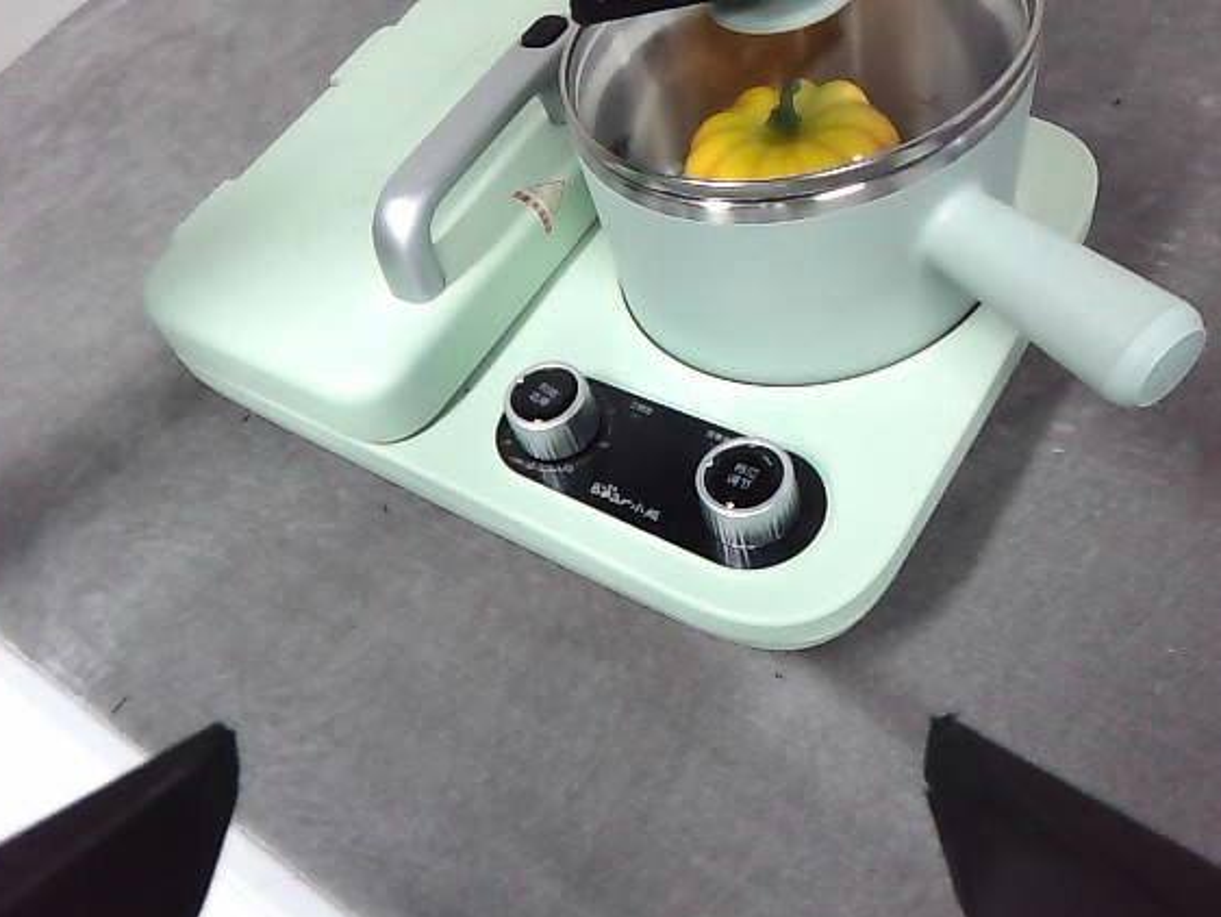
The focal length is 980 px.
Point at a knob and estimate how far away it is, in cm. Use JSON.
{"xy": [552, 411], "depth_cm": 36.2}
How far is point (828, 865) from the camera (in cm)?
32.4
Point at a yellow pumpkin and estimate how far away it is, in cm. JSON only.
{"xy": [804, 129], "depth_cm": 35.8}
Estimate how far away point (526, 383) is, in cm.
37.3
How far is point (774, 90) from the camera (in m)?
0.376
